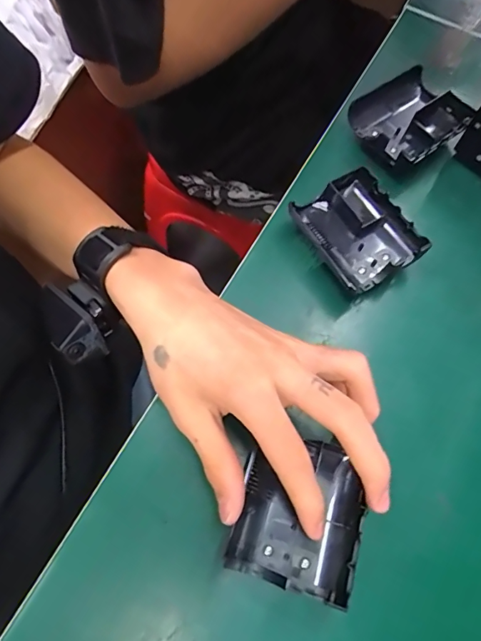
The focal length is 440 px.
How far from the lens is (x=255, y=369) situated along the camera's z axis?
0.23 metres

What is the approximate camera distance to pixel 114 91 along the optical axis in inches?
16.89

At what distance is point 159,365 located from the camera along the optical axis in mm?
249

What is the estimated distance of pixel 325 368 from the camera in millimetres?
246

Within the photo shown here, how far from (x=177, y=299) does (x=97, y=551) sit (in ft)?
0.51

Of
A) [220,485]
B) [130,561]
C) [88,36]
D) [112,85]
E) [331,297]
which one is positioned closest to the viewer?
[220,485]

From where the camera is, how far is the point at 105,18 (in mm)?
319

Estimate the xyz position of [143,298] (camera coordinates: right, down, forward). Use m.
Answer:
(-0.058, -0.013, 0.266)

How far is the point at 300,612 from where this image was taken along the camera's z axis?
24.6 cm

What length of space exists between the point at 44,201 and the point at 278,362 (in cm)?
21.7

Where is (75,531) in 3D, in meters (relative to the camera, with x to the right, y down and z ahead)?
(-0.098, 0.125, 0.264)

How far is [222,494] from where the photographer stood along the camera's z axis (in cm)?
23.3

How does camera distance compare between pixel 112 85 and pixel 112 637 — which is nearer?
pixel 112 637

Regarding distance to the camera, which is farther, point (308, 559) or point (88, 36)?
point (88, 36)

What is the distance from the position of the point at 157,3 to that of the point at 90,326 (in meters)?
0.26

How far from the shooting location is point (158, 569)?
0.842 ft

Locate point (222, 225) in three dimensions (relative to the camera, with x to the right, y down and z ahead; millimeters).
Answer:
(-30, -155, 729)

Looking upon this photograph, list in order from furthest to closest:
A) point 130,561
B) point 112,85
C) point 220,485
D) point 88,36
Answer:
point 112,85 → point 88,36 → point 130,561 → point 220,485

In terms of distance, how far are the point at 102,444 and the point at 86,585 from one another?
157 mm

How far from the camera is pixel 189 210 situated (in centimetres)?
73.8

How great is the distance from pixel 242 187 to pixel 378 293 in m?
0.31

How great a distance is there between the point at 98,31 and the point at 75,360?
0.25 m

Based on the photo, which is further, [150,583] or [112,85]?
[112,85]
